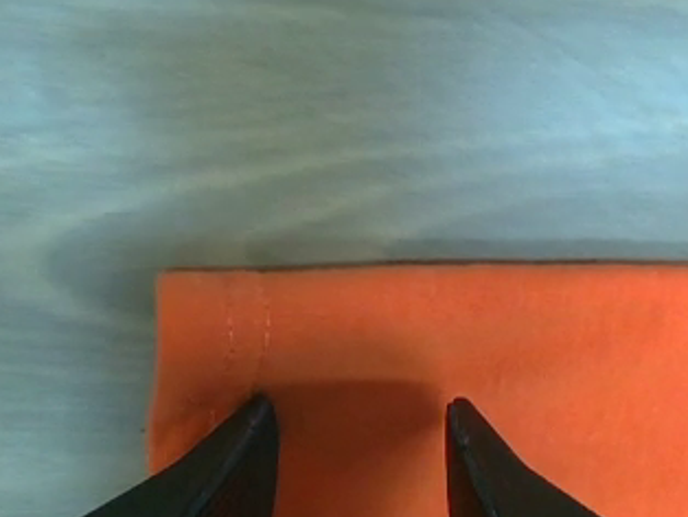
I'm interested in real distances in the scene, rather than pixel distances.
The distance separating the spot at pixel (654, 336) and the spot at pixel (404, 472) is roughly 5.4 centimeters.
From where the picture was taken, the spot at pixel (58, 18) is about 13.9 centimeters away.
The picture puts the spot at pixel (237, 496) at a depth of 10.8 centimeters.
